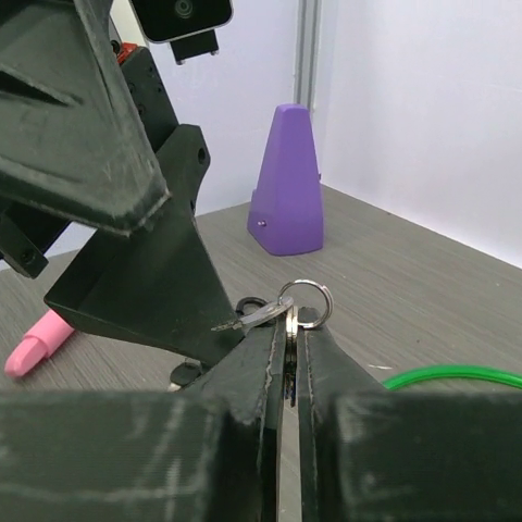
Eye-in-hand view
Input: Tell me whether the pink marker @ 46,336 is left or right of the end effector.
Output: left
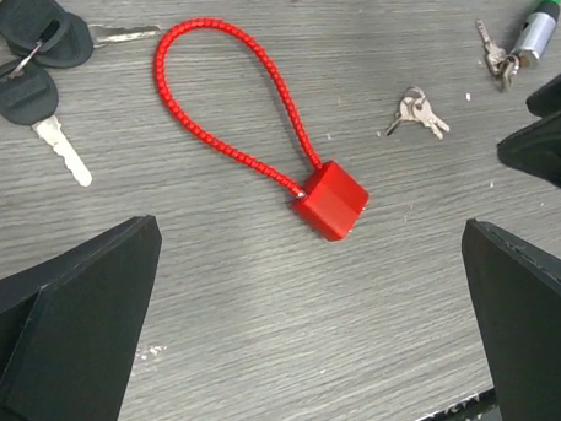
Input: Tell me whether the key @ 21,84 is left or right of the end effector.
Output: left
